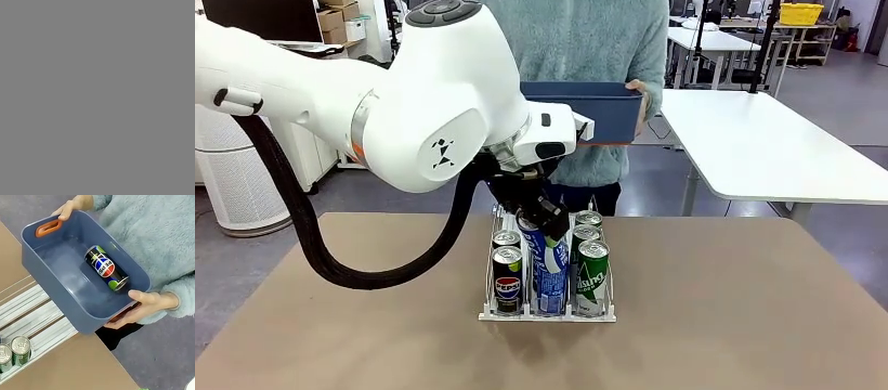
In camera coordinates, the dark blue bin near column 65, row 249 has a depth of 73.7 centimeters.
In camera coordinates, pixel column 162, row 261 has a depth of 69.5 centimeters.
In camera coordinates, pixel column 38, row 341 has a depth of 78.3 centimeters.
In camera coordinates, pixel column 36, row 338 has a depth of 78.8 centimeters.
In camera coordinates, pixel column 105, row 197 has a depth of 81.5 centimeters.
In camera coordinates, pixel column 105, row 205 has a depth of 83.9 centimeters.
